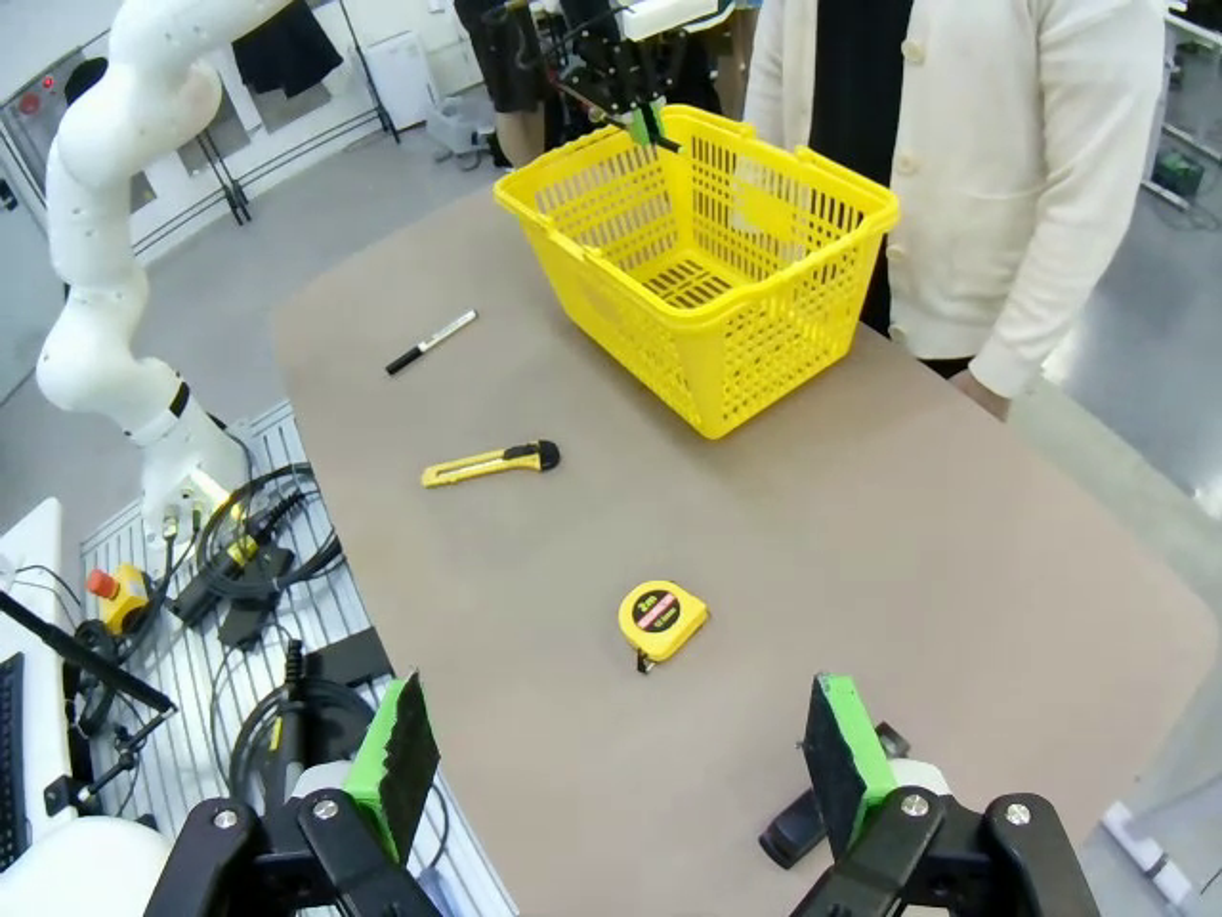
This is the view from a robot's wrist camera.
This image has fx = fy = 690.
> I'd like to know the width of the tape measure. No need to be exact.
approximately 6 centimetres
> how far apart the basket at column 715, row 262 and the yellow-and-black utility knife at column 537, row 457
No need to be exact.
approximately 34 centimetres
